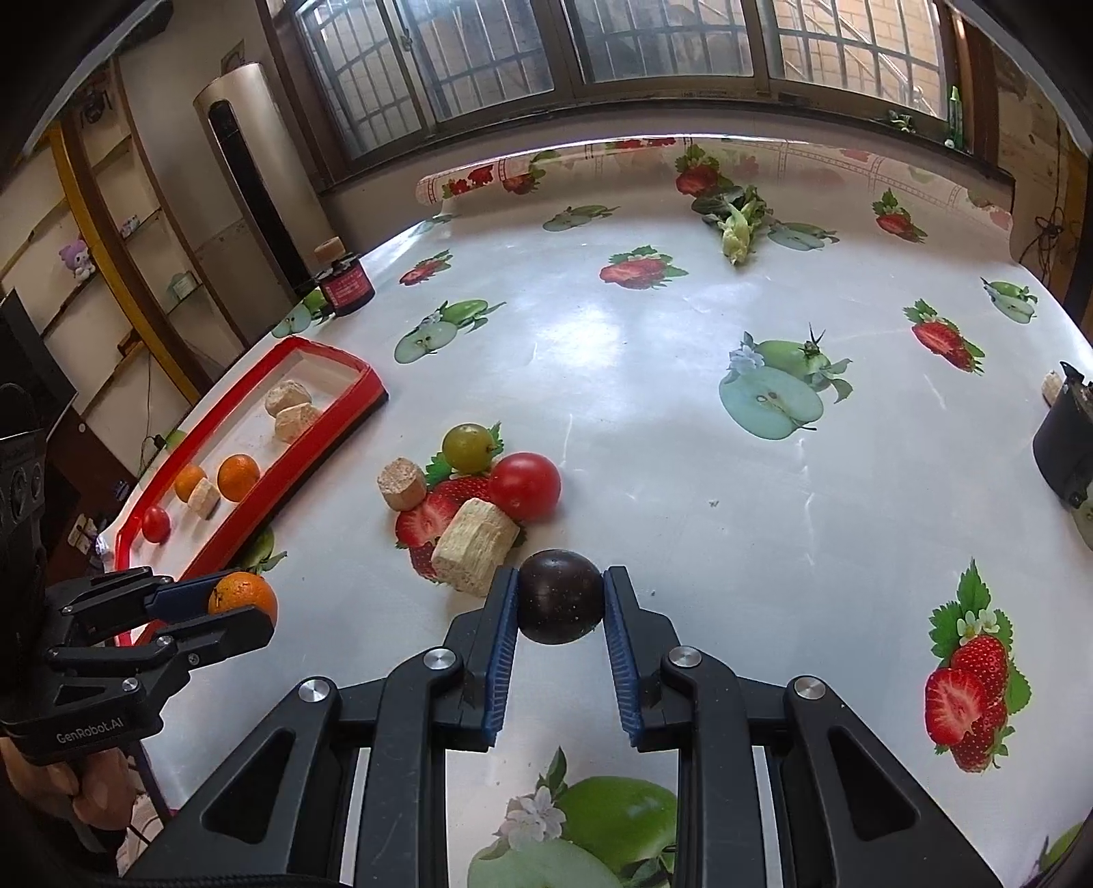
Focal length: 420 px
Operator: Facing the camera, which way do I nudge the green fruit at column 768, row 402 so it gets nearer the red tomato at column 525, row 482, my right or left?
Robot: right
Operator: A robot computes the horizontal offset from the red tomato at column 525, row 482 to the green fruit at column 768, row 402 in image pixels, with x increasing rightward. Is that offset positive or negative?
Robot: positive
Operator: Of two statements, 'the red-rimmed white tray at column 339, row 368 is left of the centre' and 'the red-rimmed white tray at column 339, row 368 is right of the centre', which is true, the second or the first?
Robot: the first
